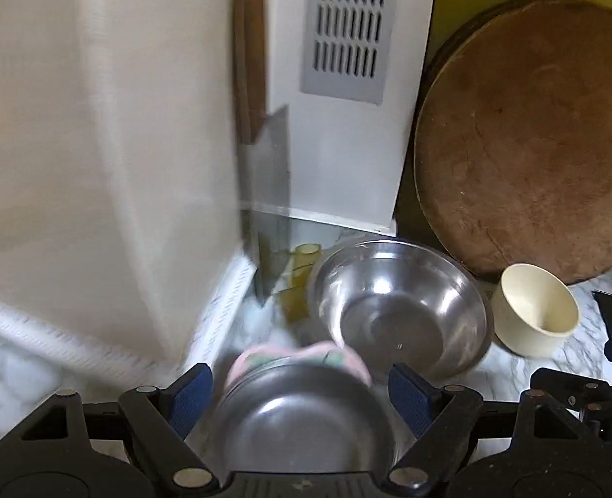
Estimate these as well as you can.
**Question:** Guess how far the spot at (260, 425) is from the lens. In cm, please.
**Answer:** 25.4cm

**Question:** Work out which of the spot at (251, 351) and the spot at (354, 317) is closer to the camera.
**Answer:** the spot at (251, 351)

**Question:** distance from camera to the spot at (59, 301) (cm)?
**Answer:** 23.4cm

